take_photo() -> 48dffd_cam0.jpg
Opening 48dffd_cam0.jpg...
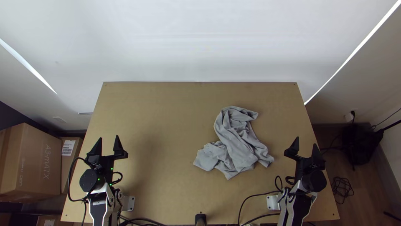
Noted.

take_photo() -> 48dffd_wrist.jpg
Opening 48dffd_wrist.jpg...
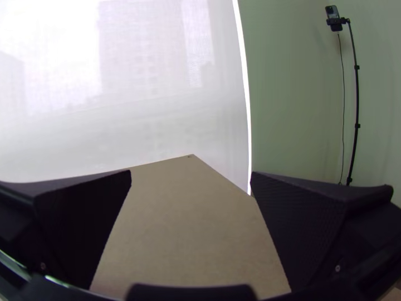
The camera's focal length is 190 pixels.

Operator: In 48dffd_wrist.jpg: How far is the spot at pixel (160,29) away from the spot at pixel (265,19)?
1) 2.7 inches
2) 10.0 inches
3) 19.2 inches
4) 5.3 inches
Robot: 3)
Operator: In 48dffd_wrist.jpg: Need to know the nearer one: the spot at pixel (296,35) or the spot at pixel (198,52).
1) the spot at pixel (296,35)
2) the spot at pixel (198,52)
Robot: 2)
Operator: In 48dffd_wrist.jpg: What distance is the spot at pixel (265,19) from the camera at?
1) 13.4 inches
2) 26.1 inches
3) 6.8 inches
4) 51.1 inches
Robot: 2)
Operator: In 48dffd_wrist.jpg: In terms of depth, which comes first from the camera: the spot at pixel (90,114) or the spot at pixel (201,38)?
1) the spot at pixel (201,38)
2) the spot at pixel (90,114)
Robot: 2)
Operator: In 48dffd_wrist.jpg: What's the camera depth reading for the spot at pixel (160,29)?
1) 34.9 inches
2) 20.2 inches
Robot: 2)
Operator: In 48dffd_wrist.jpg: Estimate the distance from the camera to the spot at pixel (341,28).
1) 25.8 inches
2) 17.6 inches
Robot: 1)
